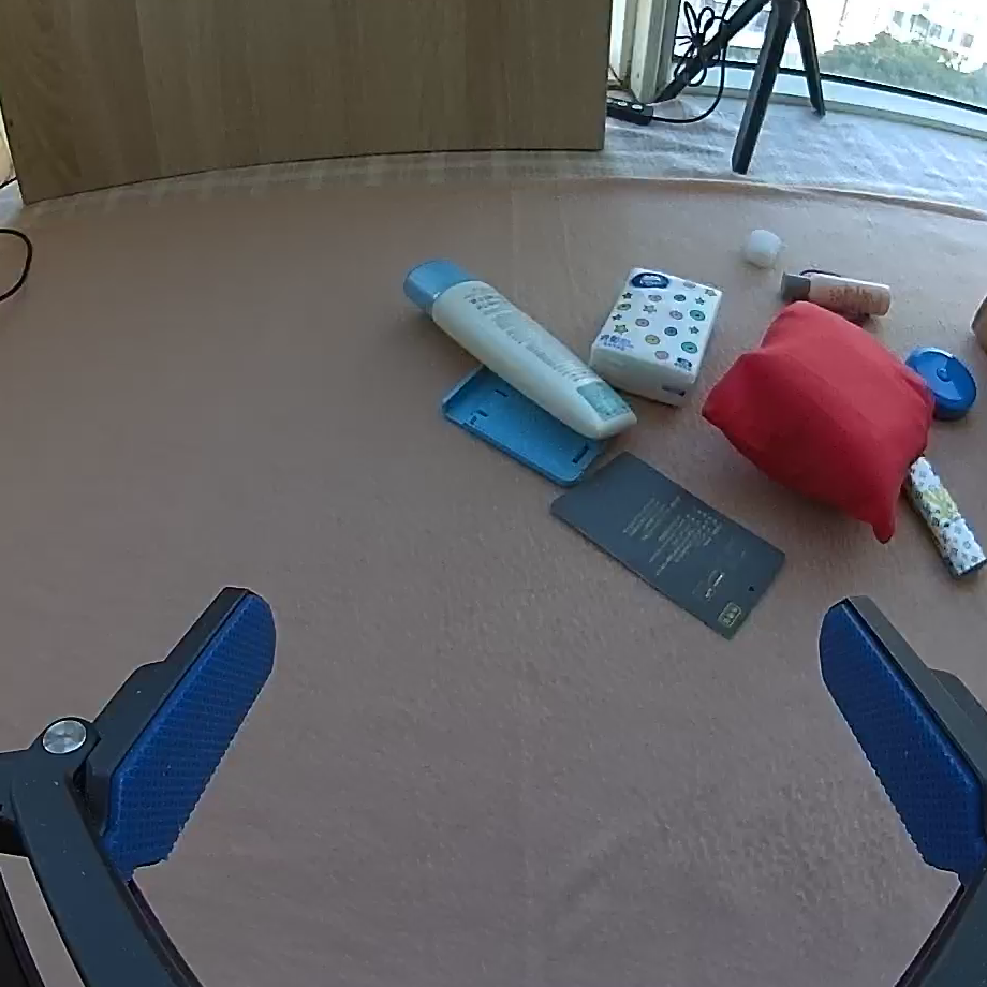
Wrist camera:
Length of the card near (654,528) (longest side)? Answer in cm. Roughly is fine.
Best guess, 10cm.

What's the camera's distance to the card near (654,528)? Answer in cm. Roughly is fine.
The camera is 29cm from the card near (654,528).

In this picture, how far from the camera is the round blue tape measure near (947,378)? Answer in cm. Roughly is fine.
Depth: 34cm.

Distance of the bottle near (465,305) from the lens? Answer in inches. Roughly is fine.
Close to 13in.

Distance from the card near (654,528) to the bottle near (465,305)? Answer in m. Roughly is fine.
Just about 0.14m.

